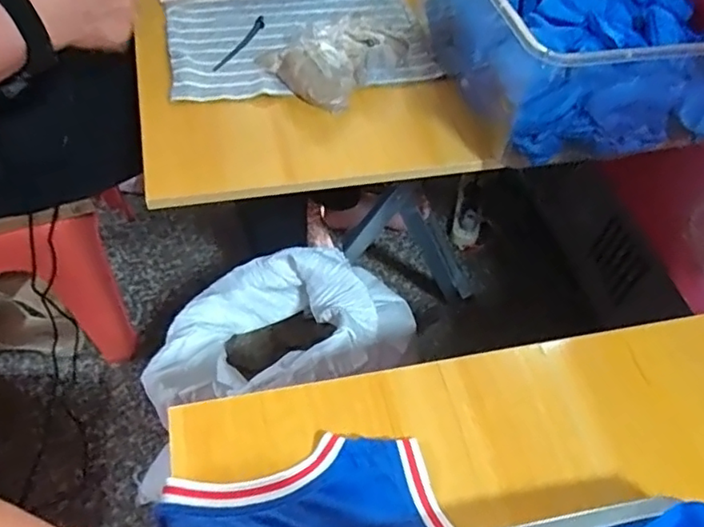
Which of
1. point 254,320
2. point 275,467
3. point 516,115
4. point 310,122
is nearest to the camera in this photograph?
point 275,467

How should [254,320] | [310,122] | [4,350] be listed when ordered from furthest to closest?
[4,350]
[254,320]
[310,122]

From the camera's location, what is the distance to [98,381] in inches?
39.52

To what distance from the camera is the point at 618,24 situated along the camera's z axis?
0.587m

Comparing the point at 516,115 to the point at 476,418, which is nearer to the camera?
the point at 476,418

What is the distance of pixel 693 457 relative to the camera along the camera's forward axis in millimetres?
448

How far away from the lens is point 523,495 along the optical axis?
1.352 ft

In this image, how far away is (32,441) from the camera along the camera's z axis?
0.937 m

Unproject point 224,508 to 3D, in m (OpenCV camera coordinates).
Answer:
(-0.085, 0.164, 0.390)

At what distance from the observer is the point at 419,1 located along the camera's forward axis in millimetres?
734

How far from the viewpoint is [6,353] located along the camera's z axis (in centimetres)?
102.7

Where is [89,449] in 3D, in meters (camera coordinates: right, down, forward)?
(-0.415, 0.293, 0.924)

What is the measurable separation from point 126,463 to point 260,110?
24.19 inches

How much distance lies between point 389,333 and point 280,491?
400 millimetres

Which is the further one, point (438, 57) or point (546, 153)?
point (438, 57)

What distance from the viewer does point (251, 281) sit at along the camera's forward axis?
0.791 m

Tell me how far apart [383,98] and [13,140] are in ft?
1.337

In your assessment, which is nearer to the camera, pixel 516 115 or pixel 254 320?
pixel 516 115

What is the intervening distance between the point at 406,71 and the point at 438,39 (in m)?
0.078

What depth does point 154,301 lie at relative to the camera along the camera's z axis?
3.625ft

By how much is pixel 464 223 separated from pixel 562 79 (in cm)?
73.3

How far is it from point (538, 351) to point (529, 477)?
10.9cm

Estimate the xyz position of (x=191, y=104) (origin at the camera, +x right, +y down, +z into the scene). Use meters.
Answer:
(-0.162, -0.160, 0.598)
